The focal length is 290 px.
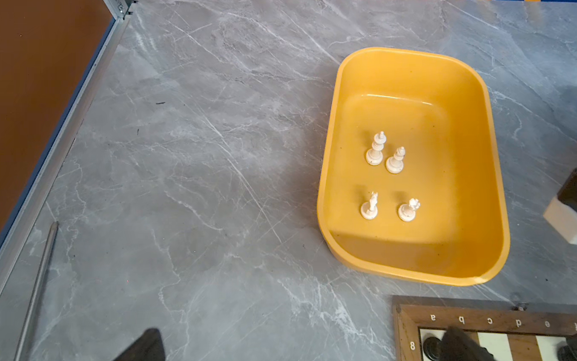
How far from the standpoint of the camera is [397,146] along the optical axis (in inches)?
13.63

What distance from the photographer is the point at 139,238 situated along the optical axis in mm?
319

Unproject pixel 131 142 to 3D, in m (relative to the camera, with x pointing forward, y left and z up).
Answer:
(0.373, 0.196, 0.044)

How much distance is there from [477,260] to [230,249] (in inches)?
9.33

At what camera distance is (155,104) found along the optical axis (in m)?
0.398

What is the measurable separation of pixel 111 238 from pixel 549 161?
515 millimetres

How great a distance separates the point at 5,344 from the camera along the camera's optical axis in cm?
28.1

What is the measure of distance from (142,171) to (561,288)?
467mm

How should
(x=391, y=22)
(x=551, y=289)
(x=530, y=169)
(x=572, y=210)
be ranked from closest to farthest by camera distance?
(x=572, y=210) → (x=551, y=289) → (x=530, y=169) → (x=391, y=22)

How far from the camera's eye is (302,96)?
1.292ft

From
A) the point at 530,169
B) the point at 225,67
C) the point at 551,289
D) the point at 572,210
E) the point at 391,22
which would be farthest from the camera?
the point at 391,22

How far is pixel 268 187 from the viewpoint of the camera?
33.6cm

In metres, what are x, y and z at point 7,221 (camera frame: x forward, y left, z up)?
(0.373, 0.345, -0.047)

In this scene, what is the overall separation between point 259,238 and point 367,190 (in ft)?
0.431

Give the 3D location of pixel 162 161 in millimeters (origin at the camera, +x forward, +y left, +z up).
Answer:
(359, 153, 22)

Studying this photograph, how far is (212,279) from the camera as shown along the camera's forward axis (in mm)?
296

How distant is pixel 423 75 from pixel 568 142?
0.200 metres

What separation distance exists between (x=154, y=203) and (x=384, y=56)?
31.2cm

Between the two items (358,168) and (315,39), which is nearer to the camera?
(358,168)

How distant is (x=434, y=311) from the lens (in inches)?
10.10

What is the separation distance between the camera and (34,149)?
16.04 inches

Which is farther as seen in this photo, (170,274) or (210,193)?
(210,193)

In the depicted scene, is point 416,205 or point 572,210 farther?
point 416,205
